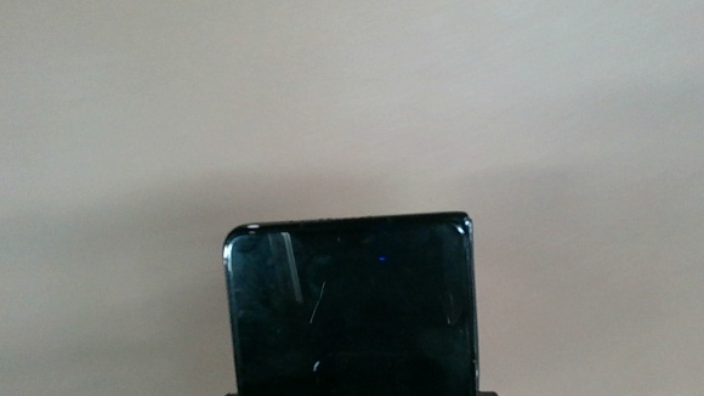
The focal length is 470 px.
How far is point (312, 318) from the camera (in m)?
0.138
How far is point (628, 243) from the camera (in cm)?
29.5
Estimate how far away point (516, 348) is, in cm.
30.1
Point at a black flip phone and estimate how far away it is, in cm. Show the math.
Pixel: (355, 329)
Edge pixels: (237, 374), (476, 363)
Size in the image = sqrt((476 - 237)^2 + (374 - 363)^2) = 239 px
Actual size ≈ 7.2 cm
Distance from the camera = focal length * actual size / size in the image = 470 * 7.2 / 239 = 14.2 cm
